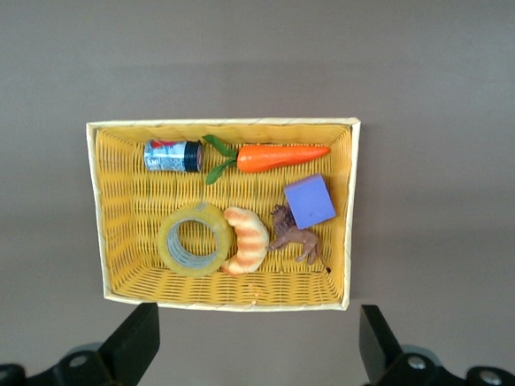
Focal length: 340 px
Question: how far to the tape located at (180,259) from the fingertips
Answer: about 416 millimeters

